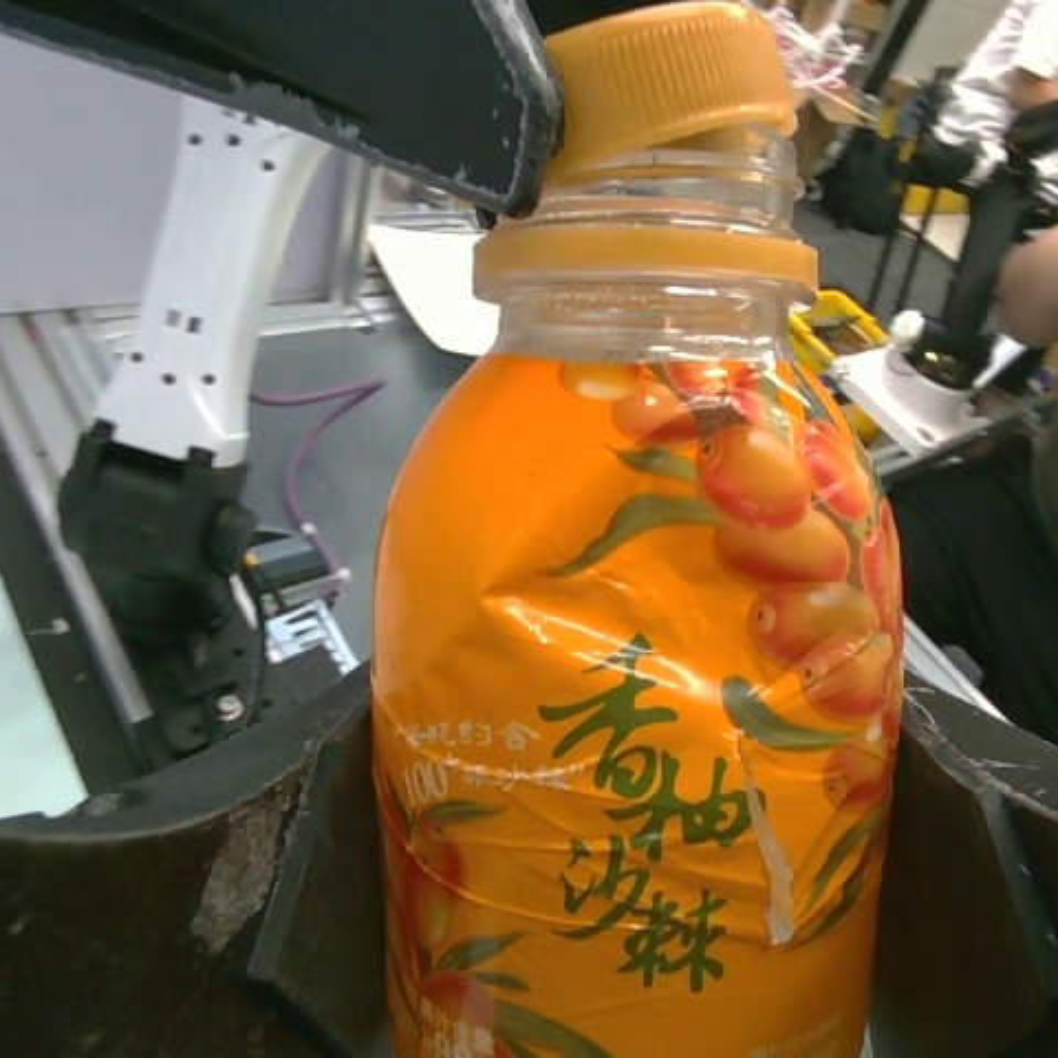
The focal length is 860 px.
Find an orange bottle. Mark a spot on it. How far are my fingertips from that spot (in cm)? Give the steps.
Where the fingertips would meet: pixel (631, 638), depth ≈ 14.9 cm
Orange bottle: pixel (642, 629), depth ≈ 8.9 cm
Ahead = object depth - fingertip depth = 8.9 - 14.9 = -6.0 cm
Right of the fingertips ≈ 0.2 cm
Down from the fingertips ≈ -0.8 cm
Distance = sqrt(ahead^2 + right^2 + down^2) = sqrt((-6.0)^2 + 0.2^2 + (-0.8)^2) = 6.1 cm
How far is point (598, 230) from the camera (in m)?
0.09
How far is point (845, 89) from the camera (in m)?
3.15
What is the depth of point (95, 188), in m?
0.63
